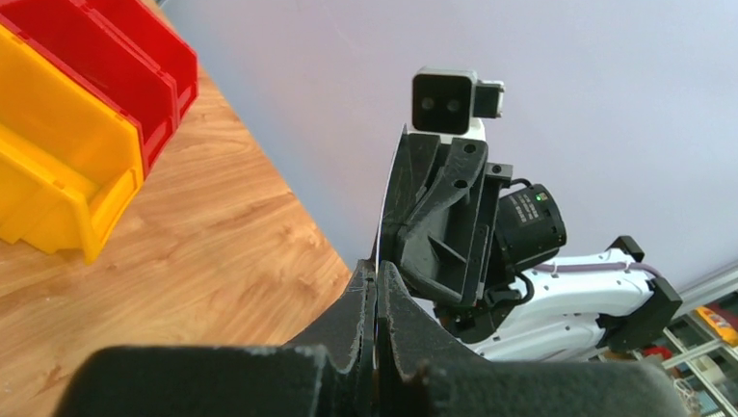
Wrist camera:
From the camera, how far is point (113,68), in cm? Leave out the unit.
47.2
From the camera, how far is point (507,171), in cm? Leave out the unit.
26.5
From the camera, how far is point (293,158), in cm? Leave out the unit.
80.6
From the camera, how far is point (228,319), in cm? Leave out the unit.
46.5
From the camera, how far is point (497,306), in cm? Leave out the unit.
35.7
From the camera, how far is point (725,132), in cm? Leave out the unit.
62.5
